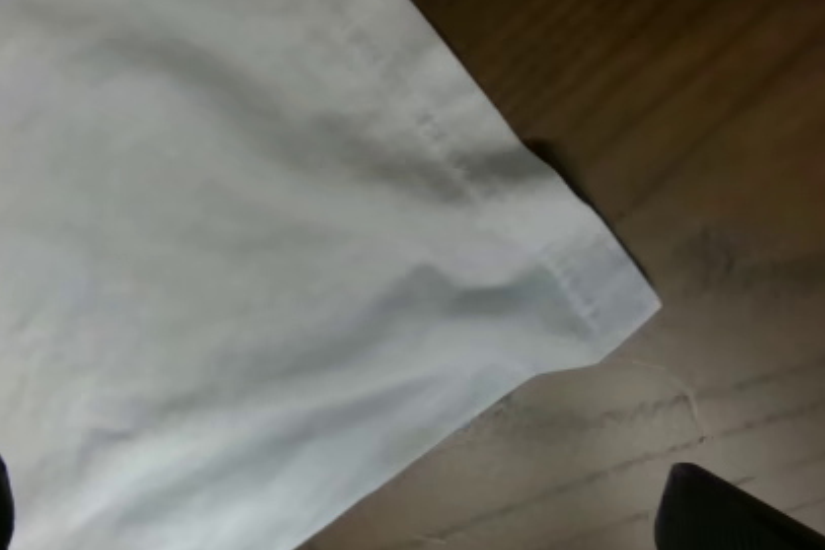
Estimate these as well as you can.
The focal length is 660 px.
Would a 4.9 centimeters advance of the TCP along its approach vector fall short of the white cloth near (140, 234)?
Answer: Yes.
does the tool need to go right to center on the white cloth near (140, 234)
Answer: No.
